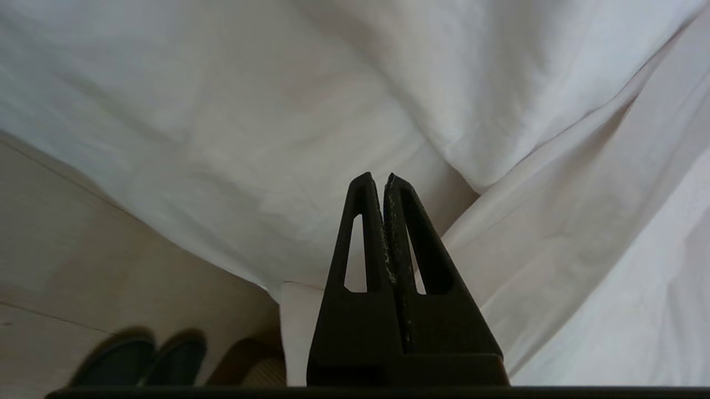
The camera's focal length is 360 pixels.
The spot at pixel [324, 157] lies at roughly 17.3 centimetres from the camera.
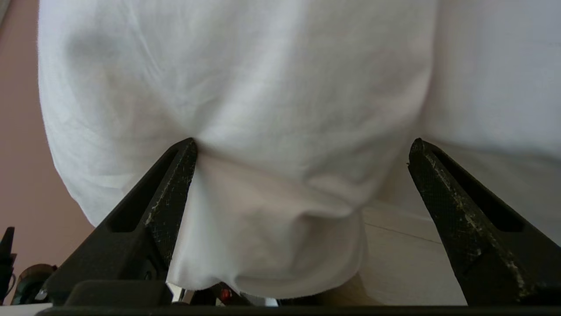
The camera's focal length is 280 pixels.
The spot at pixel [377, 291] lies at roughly 70.3 centimetres from the camera.
